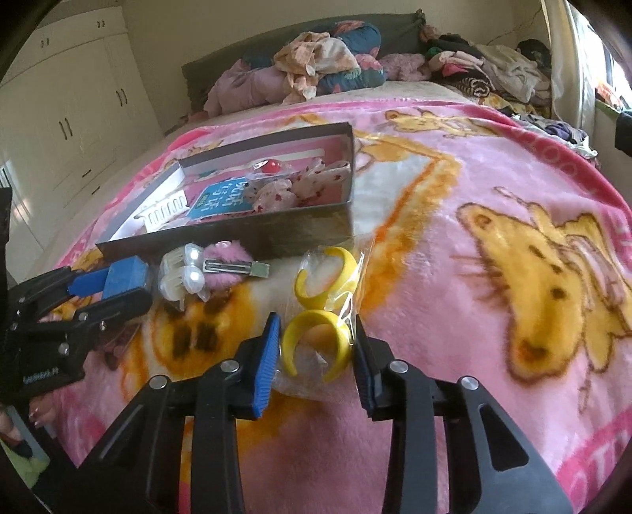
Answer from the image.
**Question:** distance from camera to point column 491, row 106? (Unit: metres) Number only.
**Answer:** 0.907

**Question:** Compute the depth of point column 222, row 156 in camera coordinates. (Unit: metres) Number only.
**Answer:** 0.355

**Question:** Find the depth of point column 166, row 107. (Unit: metres) Number only.
**Answer:** 2.001

**Question:** Depth estimate for point column 444, row 364, please. (Unit: metres) Number only.
**Answer:** 0.098

**Question:** What's the distance from my viewpoint to point column 155, row 163? (Unit: metres) Number only.
**Answer:** 0.558

